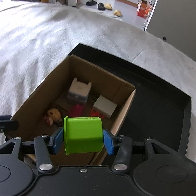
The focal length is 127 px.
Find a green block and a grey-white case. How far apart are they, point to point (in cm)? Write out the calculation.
Green block: pixel (83, 135), depth: about 13.4 cm
Grey-white case: pixel (79, 90), depth: about 27.2 cm
Difference in the image plane: about 6.1 cm
Depth difference = 27.2 - 13.4 = 13.8 cm
Total distance = sqrt(difference in the image plane^2 + depth difference^2) = sqrt(6.1^2 + 13.8^2) = 15.1 cm
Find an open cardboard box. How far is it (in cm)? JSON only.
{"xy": [32, 103], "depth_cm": 22.0}
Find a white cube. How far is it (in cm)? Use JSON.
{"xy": [105, 107], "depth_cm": 28.3}
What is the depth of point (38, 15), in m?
0.579
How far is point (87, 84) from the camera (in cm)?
29.7
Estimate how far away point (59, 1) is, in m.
1.320
